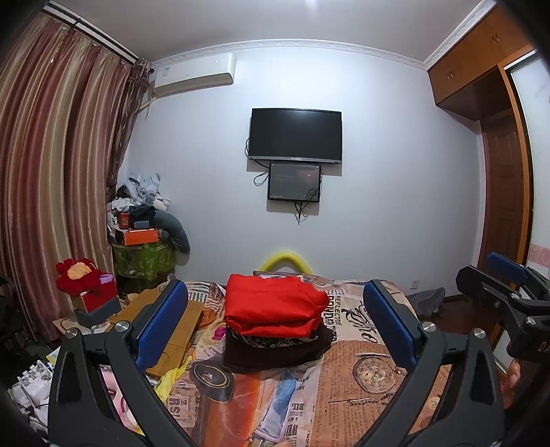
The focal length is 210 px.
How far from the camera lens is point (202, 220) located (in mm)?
1710

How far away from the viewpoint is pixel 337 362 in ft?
1.509

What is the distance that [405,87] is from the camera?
1.414m

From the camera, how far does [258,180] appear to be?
64.48 inches

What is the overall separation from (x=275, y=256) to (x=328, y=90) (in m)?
1.466

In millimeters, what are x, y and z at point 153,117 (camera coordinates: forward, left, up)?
(1664, 1232, 1052)

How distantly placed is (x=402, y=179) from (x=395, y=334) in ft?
5.946

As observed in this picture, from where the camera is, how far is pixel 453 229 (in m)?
1.517

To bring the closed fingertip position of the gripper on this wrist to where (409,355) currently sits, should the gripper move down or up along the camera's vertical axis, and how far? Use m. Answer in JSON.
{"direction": "down", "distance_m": 0.020}

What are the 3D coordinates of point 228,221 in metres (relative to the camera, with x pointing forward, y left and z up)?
(1.692, 0.386, 0.007)

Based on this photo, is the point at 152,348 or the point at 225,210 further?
the point at 225,210

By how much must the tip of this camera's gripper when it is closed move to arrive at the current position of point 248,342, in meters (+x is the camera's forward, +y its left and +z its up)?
(0.308, 0.066, -0.251)

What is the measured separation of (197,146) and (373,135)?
1.487 meters

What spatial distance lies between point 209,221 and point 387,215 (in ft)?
4.864

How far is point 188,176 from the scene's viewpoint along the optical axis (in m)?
1.684

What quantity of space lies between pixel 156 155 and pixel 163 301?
6.685ft

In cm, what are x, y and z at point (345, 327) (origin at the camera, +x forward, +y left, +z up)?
(62.3, -23.5, -35.6)

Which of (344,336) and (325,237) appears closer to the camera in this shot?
(344,336)

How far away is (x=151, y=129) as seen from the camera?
1.675 meters

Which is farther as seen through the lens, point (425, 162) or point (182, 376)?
point (425, 162)

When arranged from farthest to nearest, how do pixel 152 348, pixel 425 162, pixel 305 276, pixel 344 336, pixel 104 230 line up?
pixel 425 162, pixel 104 230, pixel 305 276, pixel 344 336, pixel 152 348

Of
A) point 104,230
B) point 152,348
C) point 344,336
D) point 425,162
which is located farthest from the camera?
point 425,162

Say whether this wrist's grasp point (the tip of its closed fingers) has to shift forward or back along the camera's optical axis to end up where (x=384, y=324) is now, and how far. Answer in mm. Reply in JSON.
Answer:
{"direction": "back", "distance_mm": 44}

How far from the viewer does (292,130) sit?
1.509m

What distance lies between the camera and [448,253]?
5.073 ft

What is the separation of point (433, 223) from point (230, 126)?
1989 millimetres

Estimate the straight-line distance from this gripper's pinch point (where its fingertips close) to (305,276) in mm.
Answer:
911
